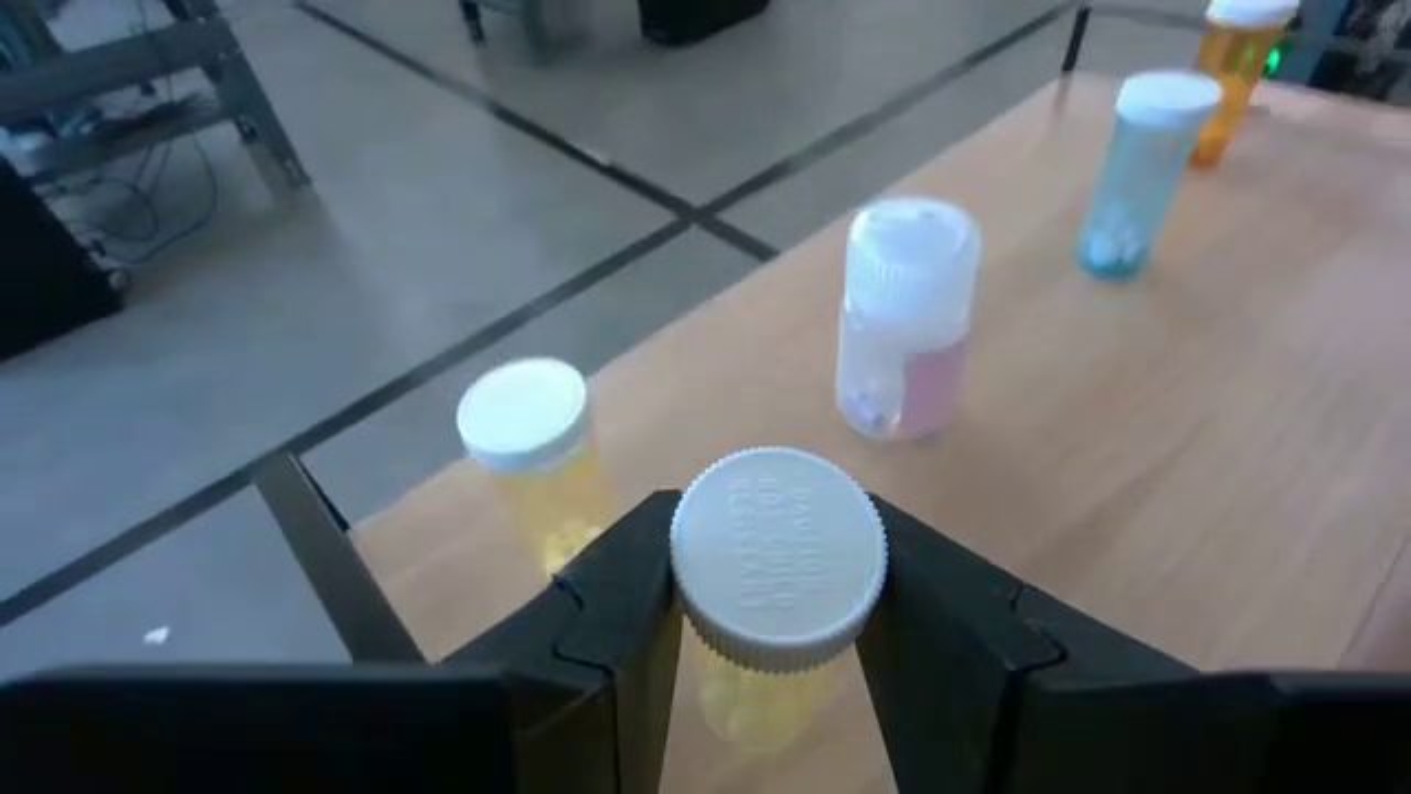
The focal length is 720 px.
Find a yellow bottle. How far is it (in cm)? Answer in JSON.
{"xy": [525, 437], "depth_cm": 14.0}
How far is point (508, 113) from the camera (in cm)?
276.8
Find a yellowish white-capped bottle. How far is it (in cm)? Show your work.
Pixel: (774, 561)
Endpoints: (689, 615), (885, 574)
Size in the image = √((885 − 689)² + (615 − 574)²) = 200 px
Real size ≈ 2.4 cm
Depth = focal length × real size / size in the image = 720 × 2.4 / 200 = 8.6 cm
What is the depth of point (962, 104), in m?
2.462
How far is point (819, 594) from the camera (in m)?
0.085
